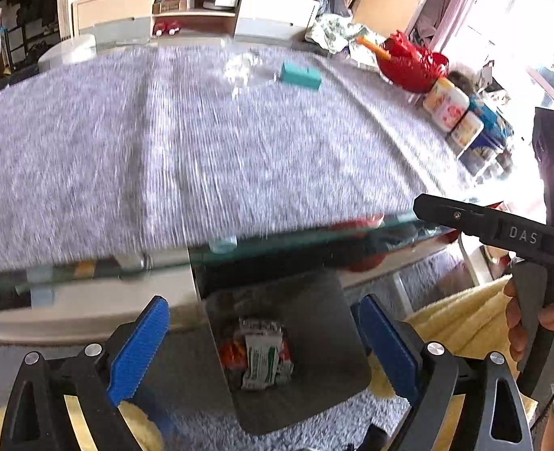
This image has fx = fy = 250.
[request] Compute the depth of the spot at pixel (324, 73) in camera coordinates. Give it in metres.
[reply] Roughly 0.39 metres from the viewpoint.
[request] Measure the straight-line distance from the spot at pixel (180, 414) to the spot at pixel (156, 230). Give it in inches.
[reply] It's about 17 inches.
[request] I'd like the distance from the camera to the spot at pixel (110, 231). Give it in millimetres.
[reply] Its depth is about 145 millimetres.
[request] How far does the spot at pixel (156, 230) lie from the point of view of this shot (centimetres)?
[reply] Close to 16 centimetres.
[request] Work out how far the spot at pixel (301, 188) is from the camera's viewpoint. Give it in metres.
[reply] 0.21 metres from the camera.
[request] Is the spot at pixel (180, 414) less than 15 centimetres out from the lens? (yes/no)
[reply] No.
